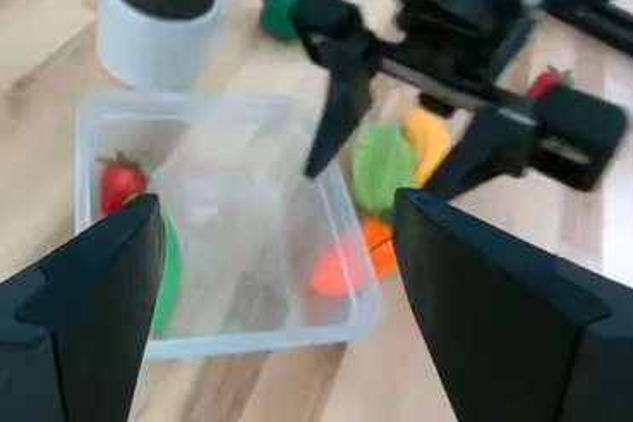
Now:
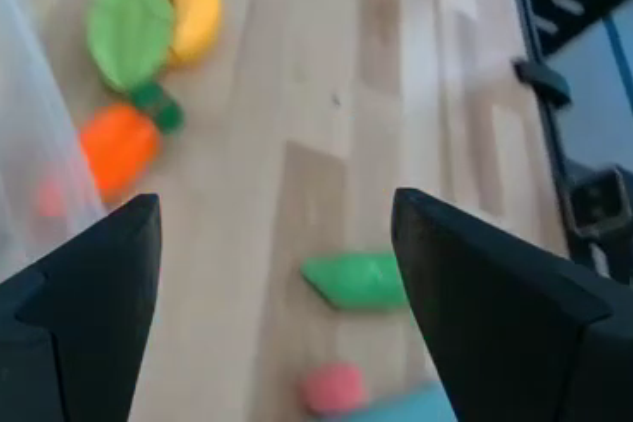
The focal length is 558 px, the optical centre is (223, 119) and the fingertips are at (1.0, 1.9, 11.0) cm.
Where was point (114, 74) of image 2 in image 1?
[366, 197]
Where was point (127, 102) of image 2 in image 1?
[375, 217]
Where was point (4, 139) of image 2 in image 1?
[293, 226]
